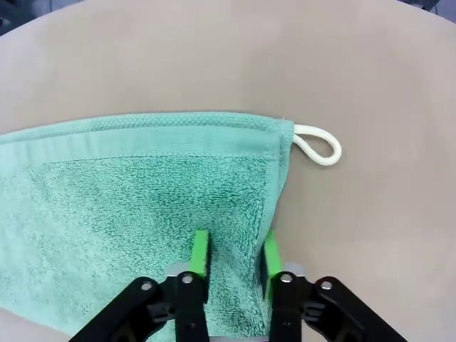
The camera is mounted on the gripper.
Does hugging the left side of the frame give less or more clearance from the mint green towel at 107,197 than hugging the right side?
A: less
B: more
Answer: A
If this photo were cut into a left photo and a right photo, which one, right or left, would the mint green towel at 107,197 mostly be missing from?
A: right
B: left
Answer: A
